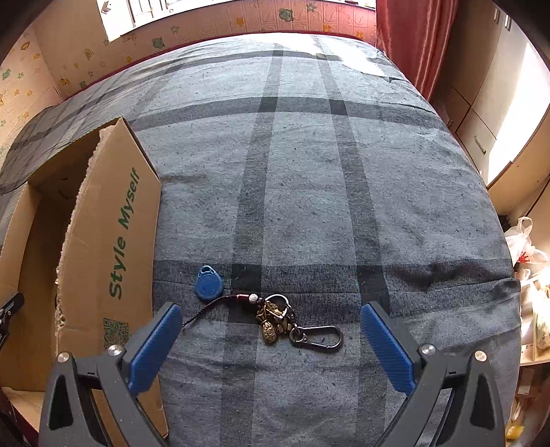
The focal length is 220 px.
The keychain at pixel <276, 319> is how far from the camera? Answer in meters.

0.167 meters

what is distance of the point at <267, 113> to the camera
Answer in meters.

0.308 meters

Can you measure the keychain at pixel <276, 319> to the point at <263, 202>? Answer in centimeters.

11.7 centimeters

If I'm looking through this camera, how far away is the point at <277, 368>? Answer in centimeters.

14.8 centimeters

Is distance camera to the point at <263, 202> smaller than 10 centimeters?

nope

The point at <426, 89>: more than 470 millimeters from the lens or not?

yep

